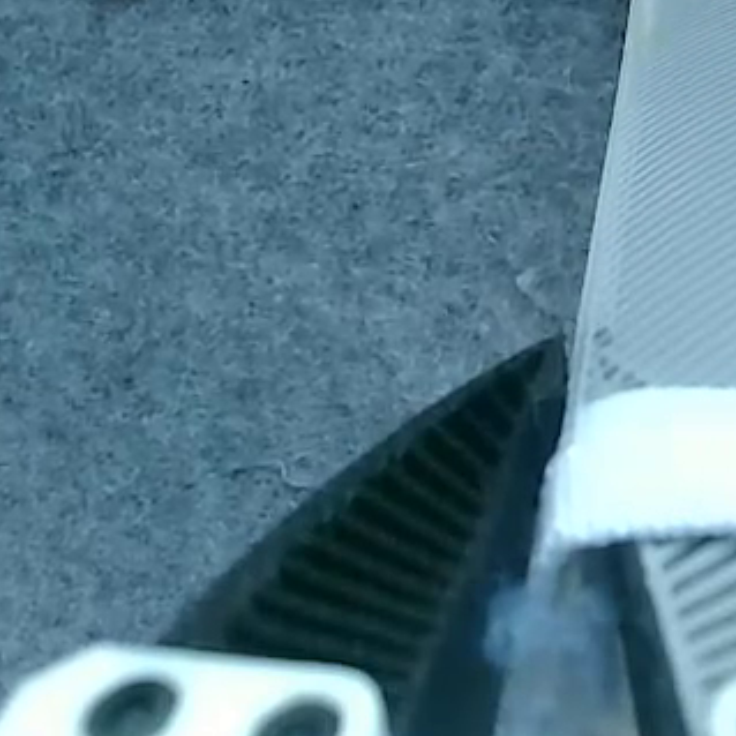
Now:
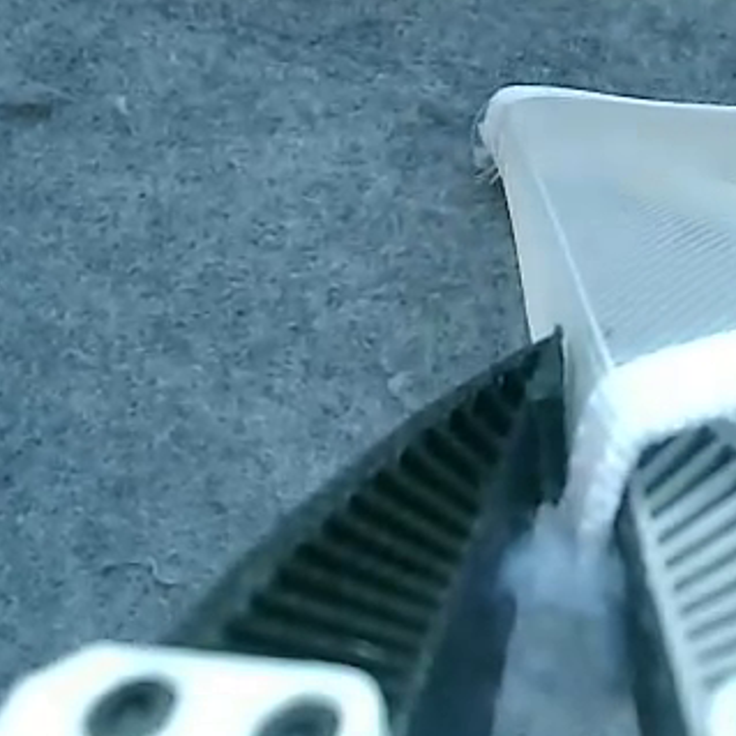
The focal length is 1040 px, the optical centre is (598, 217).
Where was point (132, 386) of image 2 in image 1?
[249, 285]
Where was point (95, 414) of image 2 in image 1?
[213, 314]
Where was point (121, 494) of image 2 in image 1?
[244, 397]
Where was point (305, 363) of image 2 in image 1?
[427, 259]
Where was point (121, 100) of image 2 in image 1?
out of view
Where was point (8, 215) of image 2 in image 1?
[107, 107]
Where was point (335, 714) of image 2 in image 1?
on the gripper
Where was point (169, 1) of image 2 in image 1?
out of view
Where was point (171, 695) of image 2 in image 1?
on the gripper
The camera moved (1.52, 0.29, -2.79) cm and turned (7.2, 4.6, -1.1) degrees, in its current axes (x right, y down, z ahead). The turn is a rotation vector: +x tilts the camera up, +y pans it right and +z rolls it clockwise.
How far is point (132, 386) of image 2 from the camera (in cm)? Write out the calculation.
Same point in image 1: (249, 285)
Lens distortion: small
With the camera's turn undone = (249, 285) rotated by (-7.2, -4.6, 1.1) degrees = (144, 414)
Parallax in y = 414 - 386 = 28 px
Pixels from centre = 414 - 217 = 197 px
Depth = (focal length * move down - pixels from centre * move ahead) / parallax = (1040 * 0.29 - 197 * (-2.79)) / 28 = (301.6 - (-549.63)) / 28 = 851.23 / 28 = 30.4 cm
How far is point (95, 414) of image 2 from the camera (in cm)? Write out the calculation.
Same point in image 1: (213, 314)
Lens distortion: small
With the camera's turn undone = (213, 314) rotated by (-7.2, -4.6, 1.1) degrees = (103, 445)
Parallax in y = 445 - 414 = 31 px
Pixels from centre = 445 - 217 = 228 px
Depth = (focal length * move down - pixels from centre * move ahead) / parallax = (1040 * 0.29 - 228 * (-2.79)) / 31 = (301.6 - (-636.12)) / 31 = 937.72 / 31 = 30.2 cm
